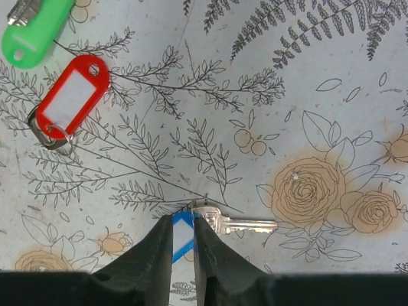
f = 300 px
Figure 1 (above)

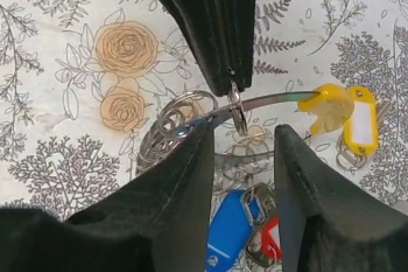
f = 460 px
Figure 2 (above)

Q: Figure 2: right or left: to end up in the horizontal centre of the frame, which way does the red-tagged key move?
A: left
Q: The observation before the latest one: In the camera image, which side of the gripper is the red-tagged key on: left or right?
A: left
